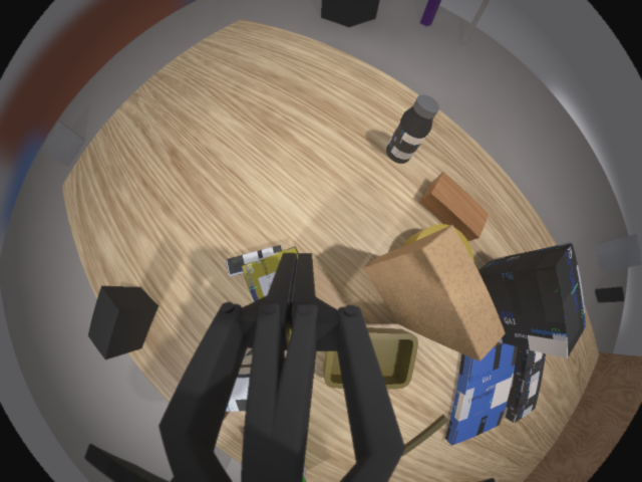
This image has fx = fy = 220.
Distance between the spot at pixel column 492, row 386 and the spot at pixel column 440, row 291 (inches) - 12 inches
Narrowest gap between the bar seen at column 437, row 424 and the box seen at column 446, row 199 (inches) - 11 inches
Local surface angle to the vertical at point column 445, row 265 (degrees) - 90°
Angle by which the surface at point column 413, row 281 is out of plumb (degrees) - 0°
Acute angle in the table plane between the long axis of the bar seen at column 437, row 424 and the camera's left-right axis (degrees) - 39°
